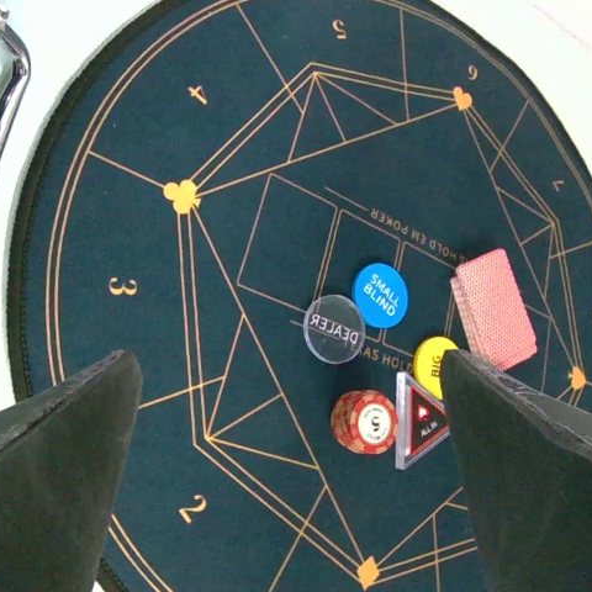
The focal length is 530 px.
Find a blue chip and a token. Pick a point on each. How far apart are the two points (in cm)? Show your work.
Blue chip: at (379, 290), depth ~ 41.1 cm
Token: at (422, 360), depth ~ 42.2 cm
Difference in the image plane ~ 6.6 cm
Depth difference = 42.2 - 41.1 = 1.1 cm
Straight-line distance = sqrt(difference in the image plane**2 + depth difference**2) = sqrt(6.6**2 + 1.1**2) = 6.7 cm
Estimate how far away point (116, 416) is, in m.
0.131
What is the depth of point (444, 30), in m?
0.500
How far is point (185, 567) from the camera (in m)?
0.318
